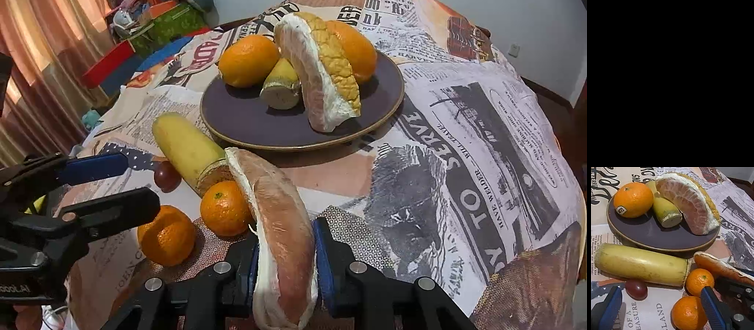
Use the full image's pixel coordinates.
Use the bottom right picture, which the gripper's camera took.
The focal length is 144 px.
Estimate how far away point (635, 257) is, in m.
0.151
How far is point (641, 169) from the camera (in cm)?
37.7
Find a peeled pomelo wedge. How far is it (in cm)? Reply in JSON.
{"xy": [687, 204], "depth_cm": 20.0}
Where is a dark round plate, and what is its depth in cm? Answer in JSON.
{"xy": [661, 247], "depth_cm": 18.3}
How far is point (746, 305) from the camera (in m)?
0.109
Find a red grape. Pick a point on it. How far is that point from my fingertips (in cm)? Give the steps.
Where the fingertips would meet: at (661, 289), depth ≈ 13.1 cm
Red grape: at (636, 290), depth ≈ 14.6 cm
Ahead = object depth − fingertip depth = 14.6 − 13.1 = 1.5 cm
Right of the fingertips ≈ -2.7 cm
Down from the fingertips ≈ 0.6 cm
Total distance = √(ahead² + right² + down²) = √(1.5² + (-2.7)² + 0.6²) = 3.1 cm
